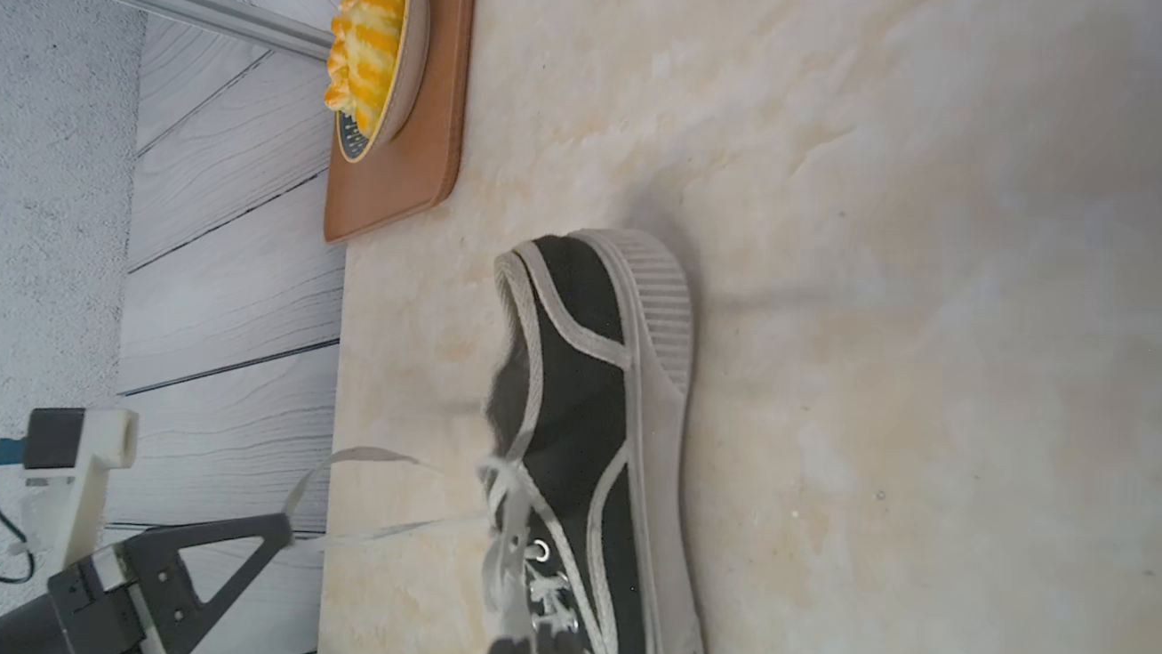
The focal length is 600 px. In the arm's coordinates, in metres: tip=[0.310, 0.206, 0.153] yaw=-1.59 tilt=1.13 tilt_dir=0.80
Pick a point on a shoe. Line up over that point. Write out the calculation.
Shoe: at (588, 387)
Where the gripper would land: (954, 557)
Offset right in the picture: about -0.095 m
Offset up in the picture: about 0.047 m
Picture right, in the arm's axes = (cos(yaw), sin(yaw)) = (cos(-1.59), sin(-1.59)) = (-0.019, -1.000)
Picture up, in the arm's axes = (-sin(yaw), cos(yaw)) = (1.000, -0.019)
Move = offset right * picture right + offset up * picture up = -0.095 * (-0.019, -1.000) + 0.047 * (1.000, -0.019) = (0.049, 0.094) m
Goal = tip + move = (0.310, 0.206) + (0.049, 0.094) = (0.359, 0.300) m
Length of the move = sqrt(0.049^2 + 0.094^2) = 0.106 m
Lined up before moving (within 0.02 m)? 0.106 >= 0.02, so no
